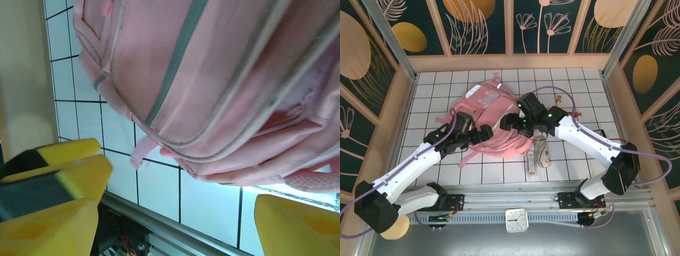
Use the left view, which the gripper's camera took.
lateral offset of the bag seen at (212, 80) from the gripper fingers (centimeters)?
Seen from the wrist camera, the bag seen at (212, 80) is offset from the fingertips by 2.9 centimeters to the right.

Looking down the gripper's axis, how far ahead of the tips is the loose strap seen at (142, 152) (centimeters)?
In the pointing direction, the distance still to close between the jaws and the loose strap seen at (142, 152) is 25.1 centimeters.

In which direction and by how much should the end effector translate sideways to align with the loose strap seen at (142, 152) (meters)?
To line the gripper up with the loose strap seen at (142, 152), it needs to move 0.052 meters to the left.

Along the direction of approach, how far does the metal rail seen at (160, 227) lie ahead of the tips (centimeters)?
The approach depth from the fingertips to the metal rail seen at (160, 227) is about 19.7 centimeters.

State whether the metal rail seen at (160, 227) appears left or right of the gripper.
Relative to the gripper, the metal rail seen at (160, 227) is on the left.

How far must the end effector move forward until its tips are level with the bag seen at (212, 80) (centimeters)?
Looking down the gripper's axis, the fingertips are behind the bag seen at (212, 80) by 8.6 centimeters.

